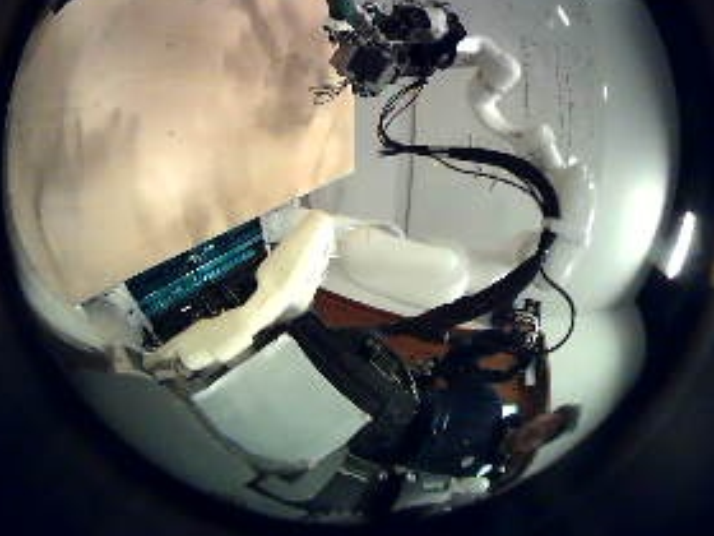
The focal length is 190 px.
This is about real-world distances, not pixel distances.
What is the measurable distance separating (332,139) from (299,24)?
1.176ft

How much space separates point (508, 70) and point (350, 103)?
0.547 m

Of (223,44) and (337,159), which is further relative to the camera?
(337,159)

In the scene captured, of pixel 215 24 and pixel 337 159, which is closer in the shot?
pixel 215 24

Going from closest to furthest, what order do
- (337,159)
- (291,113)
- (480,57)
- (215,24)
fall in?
(215,24), (480,57), (291,113), (337,159)

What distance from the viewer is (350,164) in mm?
677

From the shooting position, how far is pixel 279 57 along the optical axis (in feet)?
0.684

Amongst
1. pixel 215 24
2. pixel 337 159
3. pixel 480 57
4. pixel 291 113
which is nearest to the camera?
pixel 215 24

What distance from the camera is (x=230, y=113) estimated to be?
0.211 meters

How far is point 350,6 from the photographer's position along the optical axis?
9.0cm

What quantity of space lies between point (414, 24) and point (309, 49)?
33.1 cm

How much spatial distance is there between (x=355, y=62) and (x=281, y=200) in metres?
0.350

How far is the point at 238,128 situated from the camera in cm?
24.0

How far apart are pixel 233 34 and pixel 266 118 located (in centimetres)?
18.1

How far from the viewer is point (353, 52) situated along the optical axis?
0.116 metres

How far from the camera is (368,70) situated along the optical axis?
0.137 m

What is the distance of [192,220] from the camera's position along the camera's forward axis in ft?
0.825

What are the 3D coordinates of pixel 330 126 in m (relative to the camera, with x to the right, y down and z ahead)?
(-0.084, -0.412, 0.466)

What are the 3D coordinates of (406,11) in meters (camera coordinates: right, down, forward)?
(0.078, -0.321, 0.092)

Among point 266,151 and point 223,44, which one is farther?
point 266,151

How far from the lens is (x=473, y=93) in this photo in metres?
0.244

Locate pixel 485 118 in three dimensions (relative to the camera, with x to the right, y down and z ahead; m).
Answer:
(0.283, -0.271, 0.269)

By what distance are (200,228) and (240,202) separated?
0.094m
